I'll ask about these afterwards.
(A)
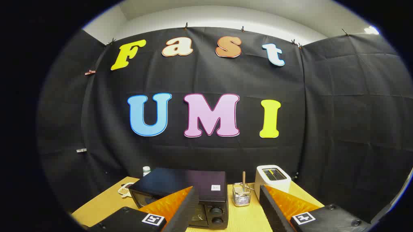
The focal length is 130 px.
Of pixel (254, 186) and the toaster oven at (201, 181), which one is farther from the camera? pixel (254, 186)
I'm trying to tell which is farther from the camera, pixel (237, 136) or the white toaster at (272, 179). pixel (237, 136)
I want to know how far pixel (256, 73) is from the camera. 91.5 centimetres
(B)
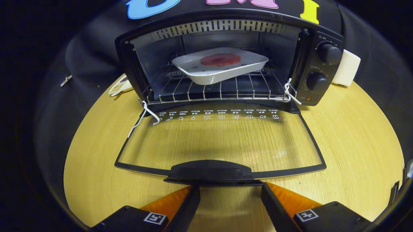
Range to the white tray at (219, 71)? 18.0 centimetres
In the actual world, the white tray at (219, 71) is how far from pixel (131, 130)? 20.8 centimetres
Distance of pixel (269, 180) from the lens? 13.4 centimetres
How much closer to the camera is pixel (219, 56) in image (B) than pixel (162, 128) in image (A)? 60.6 centimetres
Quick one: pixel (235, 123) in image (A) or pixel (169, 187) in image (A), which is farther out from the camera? pixel (235, 123) in image (A)
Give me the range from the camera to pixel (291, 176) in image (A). 83.9 centimetres
